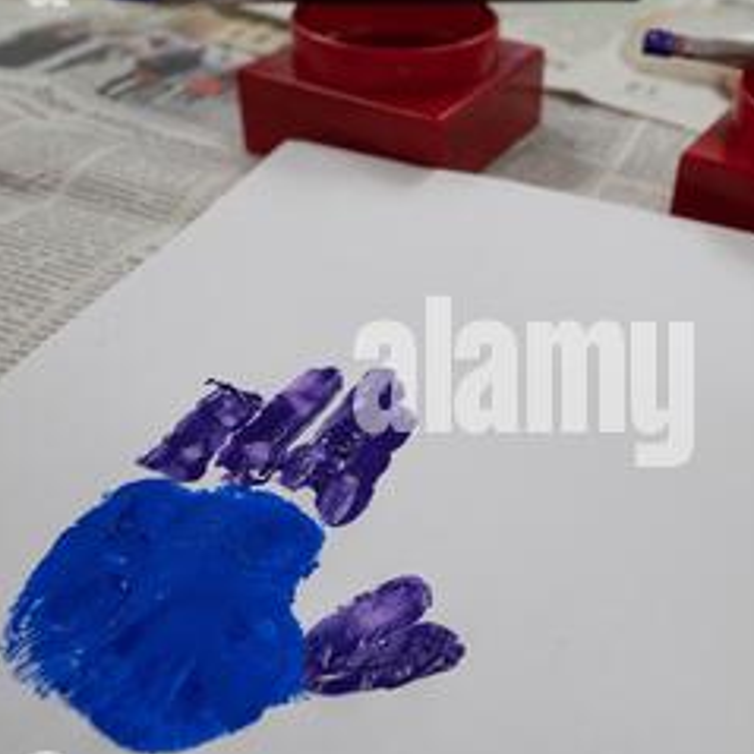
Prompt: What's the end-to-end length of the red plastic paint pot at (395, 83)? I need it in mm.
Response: Around 117 millimetres

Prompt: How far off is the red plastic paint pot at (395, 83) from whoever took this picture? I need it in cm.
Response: Around 49.0 centimetres

